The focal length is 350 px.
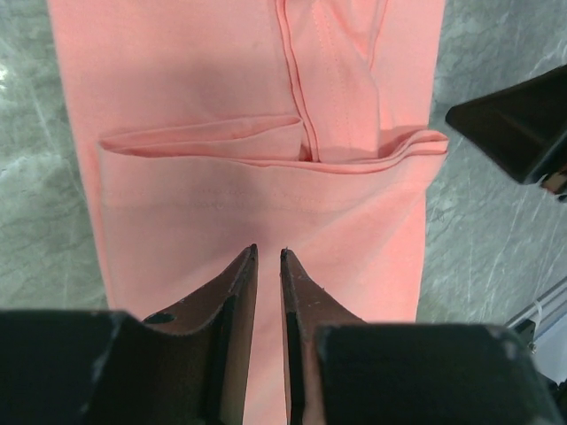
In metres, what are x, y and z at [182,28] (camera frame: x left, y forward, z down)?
(0.046, 0.159, -0.086)

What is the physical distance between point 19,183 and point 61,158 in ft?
0.063

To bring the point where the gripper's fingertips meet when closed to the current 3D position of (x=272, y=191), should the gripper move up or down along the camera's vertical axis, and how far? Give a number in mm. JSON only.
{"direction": "up", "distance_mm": 30}

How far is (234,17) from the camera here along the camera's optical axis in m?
0.169

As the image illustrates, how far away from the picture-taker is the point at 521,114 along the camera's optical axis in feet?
0.672

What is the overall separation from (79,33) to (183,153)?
0.063 meters

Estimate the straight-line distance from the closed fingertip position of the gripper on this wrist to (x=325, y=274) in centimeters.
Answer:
9.7

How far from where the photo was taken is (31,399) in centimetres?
2.9

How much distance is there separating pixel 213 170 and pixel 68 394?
0.151 m

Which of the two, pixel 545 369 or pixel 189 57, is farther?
pixel 545 369

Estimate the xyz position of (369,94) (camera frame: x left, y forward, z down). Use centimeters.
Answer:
(-5.2, 20.6, -7.2)

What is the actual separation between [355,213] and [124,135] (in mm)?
147

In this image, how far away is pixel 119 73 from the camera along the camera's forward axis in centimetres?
15.0

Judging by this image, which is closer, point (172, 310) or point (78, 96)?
point (172, 310)

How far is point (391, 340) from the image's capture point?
32 millimetres

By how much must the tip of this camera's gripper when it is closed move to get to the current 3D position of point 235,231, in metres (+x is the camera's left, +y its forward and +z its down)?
(0.020, 0.042, -0.008)

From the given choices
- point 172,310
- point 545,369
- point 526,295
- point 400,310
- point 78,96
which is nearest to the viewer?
point 172,310

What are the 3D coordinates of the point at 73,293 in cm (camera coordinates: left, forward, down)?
(10.0, 16.5, 3.8)

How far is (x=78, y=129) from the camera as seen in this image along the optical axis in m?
0.147

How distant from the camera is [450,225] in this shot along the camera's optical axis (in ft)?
1.044

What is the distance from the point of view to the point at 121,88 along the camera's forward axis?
15.2 centimetres

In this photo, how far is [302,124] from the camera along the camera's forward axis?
194mm

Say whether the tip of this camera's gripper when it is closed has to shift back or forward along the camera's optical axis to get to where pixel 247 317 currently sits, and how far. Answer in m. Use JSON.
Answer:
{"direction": "back", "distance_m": 0.035}

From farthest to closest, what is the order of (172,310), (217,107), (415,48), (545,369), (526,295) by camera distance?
1. (545,369)
2. (526,295)
3. (415,48)
4. (217,107)
5. (172,310)

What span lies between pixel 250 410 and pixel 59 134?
20.0 centimetres

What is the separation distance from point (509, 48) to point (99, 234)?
348 millimetres

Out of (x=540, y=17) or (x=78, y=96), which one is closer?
(x=78, y=96)
